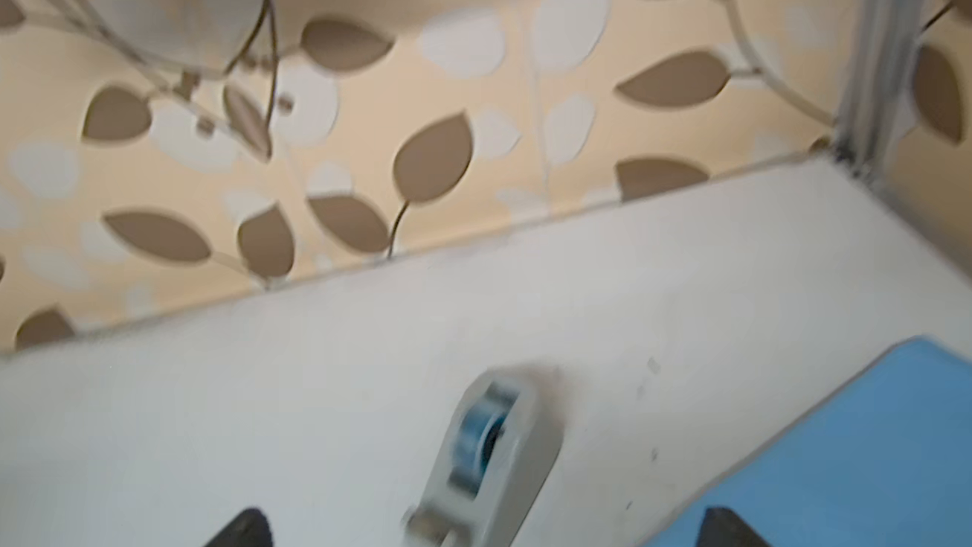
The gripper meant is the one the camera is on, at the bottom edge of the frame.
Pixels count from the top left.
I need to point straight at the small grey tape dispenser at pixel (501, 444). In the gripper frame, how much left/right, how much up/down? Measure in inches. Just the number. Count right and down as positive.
(0.5, 5.5)

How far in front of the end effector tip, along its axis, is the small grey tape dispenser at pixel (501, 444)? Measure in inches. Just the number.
6.0

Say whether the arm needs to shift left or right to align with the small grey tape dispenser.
right

